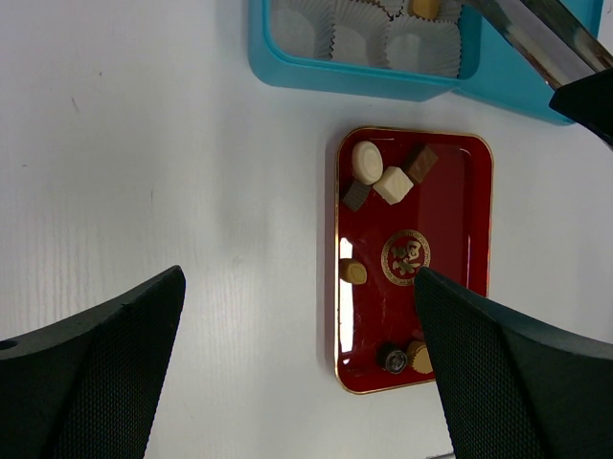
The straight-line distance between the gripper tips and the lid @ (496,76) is 13.9 inches.
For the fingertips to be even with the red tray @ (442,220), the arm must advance 6.5 inches.
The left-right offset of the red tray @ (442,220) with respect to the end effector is 5.4 inches to the right.
